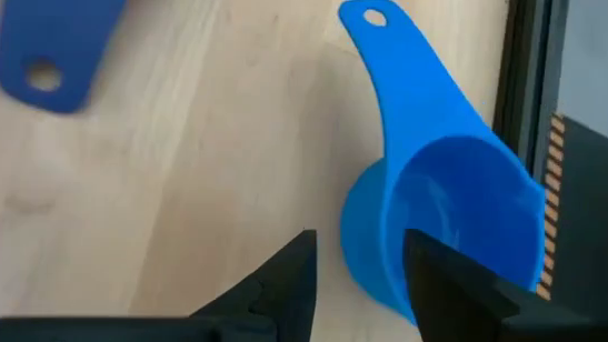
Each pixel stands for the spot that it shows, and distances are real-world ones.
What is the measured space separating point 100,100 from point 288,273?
102 mm

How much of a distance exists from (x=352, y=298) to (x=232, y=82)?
0.10m

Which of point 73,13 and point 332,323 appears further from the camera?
point 332,323

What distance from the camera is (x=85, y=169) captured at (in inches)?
5.05

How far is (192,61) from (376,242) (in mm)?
99

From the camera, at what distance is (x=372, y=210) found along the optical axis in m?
0.12

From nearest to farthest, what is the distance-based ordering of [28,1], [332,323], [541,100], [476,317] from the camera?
[476,317], [28,1], [332,323], [541,100]

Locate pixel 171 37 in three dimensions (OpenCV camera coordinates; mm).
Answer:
(-51, -52, 144)

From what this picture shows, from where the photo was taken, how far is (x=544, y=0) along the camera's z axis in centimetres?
20.9

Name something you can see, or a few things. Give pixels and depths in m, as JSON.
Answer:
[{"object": "blue cup", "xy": [445, 220], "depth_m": 0.164}]

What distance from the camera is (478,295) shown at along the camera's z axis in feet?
0.21

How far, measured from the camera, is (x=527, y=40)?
200 millimetres

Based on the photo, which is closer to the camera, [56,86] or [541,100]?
[56,86]

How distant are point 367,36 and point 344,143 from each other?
0.05 metres

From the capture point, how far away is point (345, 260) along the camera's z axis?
0.508 ft

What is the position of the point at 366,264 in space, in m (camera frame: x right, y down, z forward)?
(0.023, 0.035, 0.133)

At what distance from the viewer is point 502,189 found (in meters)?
0.14

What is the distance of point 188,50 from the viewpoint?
5.73 inches
